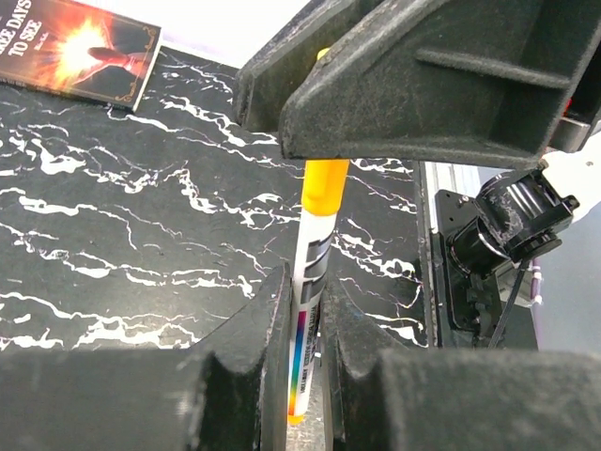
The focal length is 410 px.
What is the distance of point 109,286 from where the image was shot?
367 millimetres

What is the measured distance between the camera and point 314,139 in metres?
0.079

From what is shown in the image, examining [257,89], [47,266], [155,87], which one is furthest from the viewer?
[155,87]

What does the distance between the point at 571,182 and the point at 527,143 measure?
0.333m

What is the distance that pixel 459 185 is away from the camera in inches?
22.62

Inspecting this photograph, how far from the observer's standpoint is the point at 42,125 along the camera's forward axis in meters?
0.437

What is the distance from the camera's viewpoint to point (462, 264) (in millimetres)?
474

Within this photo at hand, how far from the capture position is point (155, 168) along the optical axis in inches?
17.63

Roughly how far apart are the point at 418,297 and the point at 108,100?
0.418m

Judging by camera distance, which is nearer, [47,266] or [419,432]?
[419,432]

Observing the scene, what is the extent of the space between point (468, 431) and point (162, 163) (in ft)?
1.521

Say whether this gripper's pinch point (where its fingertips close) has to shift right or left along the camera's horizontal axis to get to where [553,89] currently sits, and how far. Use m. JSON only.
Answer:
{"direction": "right", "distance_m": 0.059}

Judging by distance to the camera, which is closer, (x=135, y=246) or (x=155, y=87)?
(x=135, y=246)

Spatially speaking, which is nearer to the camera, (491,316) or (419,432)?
(419,432)

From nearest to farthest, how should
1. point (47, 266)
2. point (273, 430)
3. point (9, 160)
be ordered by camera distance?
point (273, 430), point (47, 266), point (9, 160)

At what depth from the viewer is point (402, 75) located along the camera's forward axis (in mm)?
81

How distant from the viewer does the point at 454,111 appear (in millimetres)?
93

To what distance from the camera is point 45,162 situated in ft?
1.363

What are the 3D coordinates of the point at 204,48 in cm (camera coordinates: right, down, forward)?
(-13.7, -25.2, 58.1)

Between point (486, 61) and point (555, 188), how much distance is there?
0.354 metres

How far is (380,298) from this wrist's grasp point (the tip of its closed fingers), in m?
0.307

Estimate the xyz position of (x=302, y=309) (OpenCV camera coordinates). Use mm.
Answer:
(1, 25, 121)

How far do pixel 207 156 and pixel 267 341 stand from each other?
1.382 feet

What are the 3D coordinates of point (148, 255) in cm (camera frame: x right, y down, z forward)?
(-14.5, 2.9, 39.3)

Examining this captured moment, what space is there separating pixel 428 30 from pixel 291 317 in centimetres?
8.4

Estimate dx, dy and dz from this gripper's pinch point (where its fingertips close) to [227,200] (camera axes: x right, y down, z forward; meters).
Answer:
(-0.082, -0.048, 0.303)

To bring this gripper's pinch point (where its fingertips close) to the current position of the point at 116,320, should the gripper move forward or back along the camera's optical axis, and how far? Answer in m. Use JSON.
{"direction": "forward", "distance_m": 0.204}
